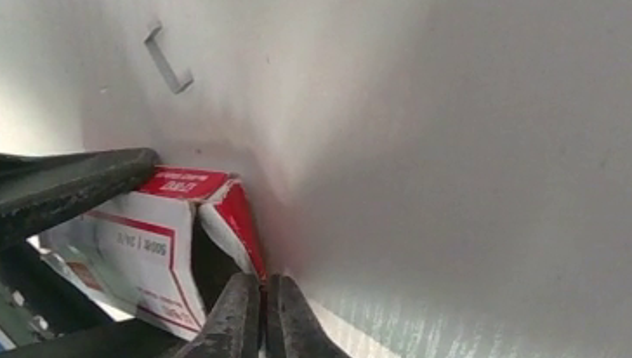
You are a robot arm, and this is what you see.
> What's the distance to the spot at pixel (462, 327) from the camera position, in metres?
0.123
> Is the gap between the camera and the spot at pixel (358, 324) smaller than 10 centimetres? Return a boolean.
False
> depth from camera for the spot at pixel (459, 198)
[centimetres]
11.3
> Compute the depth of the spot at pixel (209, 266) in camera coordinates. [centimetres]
15.9
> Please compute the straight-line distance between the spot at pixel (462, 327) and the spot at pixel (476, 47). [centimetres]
4.8
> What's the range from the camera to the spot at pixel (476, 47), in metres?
0.100
